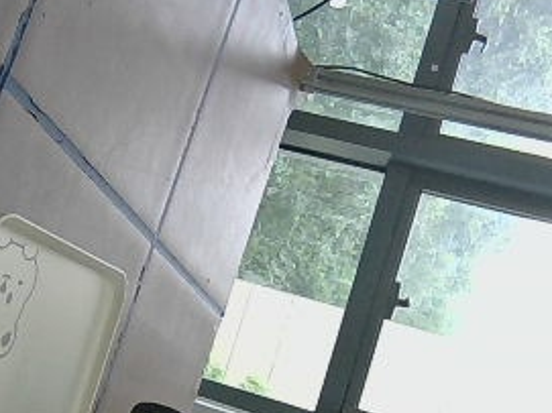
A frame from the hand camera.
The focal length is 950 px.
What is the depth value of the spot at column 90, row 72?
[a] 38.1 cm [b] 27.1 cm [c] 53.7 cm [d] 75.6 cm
d
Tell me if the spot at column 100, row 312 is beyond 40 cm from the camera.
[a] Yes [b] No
a
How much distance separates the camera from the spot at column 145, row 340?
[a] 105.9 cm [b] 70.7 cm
a
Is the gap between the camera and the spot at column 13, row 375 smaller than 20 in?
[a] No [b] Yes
a
